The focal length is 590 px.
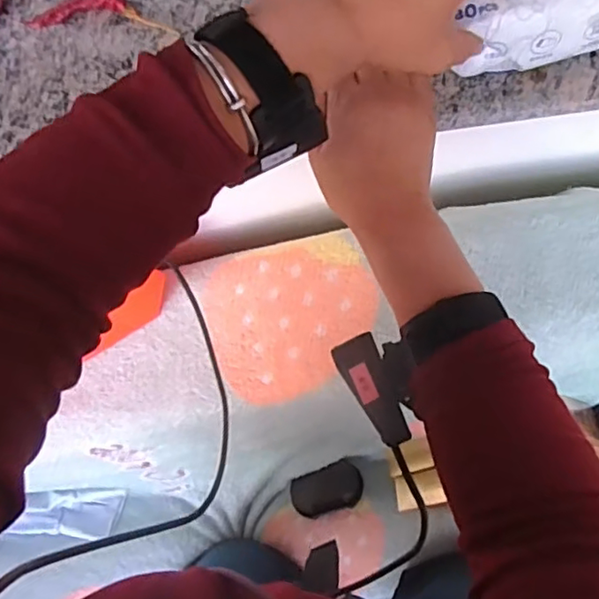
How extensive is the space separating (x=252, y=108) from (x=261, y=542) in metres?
0.810

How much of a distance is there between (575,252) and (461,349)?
27.2cm

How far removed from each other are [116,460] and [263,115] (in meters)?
0.610

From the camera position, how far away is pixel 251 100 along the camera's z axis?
273 millimetres

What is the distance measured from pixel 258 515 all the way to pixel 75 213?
0.791 meters

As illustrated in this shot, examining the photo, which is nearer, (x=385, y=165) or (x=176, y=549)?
(x=385, y=165)

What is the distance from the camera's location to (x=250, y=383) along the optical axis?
0.609 meters

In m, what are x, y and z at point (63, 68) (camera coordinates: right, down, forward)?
(-0.169, -0.166, 0.429)

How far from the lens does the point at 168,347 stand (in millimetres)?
661

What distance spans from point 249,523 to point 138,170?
797 millimetres

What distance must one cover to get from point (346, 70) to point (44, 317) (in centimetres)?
18.7

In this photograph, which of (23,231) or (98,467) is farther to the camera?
(98,467)

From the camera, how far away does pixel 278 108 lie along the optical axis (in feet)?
0.929

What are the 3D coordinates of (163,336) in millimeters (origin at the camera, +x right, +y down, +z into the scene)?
(-148, 40, 664)

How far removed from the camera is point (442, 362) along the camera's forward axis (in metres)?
0.326

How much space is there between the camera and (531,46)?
36.4cm

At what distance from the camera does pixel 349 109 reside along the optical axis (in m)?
0.374

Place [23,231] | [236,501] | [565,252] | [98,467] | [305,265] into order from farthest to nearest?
[236,501] → [98,467] → [305,265] → [565,252] → [23,231]

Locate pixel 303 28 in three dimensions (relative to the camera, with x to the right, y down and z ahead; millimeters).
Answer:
(2, -130, 279)

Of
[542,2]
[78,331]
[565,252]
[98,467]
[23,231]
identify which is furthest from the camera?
[98,467]

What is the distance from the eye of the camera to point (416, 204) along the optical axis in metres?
0.365

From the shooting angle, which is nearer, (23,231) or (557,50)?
(23,231)

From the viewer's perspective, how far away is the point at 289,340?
590 mm
